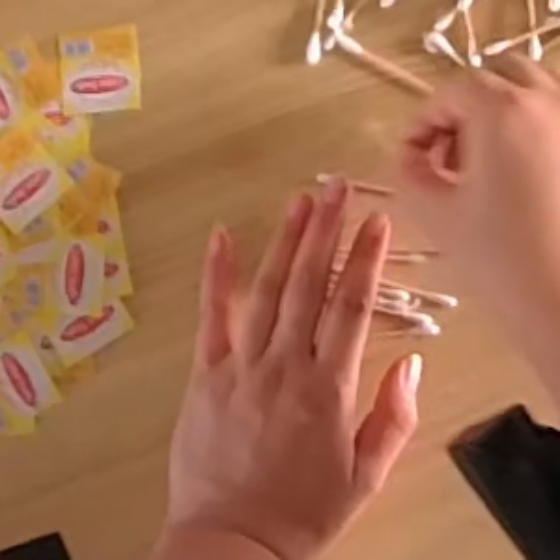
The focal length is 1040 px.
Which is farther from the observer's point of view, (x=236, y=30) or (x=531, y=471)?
(x=236, y=30)

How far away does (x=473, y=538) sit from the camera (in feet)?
1.60

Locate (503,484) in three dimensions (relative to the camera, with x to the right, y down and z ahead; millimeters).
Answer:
(85, 79, 417)

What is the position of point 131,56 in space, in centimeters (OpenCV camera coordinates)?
(-7.3, -11.0, 50.8)

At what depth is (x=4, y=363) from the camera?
0.50 m

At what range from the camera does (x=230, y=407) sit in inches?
18.31

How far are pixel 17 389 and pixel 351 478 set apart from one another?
0.544ft

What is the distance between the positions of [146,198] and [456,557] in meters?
0.22

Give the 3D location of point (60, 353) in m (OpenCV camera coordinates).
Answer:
(-0.106, 0.036, 0.498)

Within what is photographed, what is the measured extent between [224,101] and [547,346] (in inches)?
7.88

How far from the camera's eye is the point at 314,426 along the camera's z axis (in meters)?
0.45

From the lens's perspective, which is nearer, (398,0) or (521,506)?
(521,506)

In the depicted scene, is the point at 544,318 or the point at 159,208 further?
the point at 159,208

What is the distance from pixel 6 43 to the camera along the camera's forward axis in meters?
0.52

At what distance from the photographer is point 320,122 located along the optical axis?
1.641ft

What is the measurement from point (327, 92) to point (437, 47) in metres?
0.06

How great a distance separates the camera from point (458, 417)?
0.49 meters

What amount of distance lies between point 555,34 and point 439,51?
0.05 metres

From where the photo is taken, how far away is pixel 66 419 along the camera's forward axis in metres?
0.50

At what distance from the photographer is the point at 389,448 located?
1.525 ft
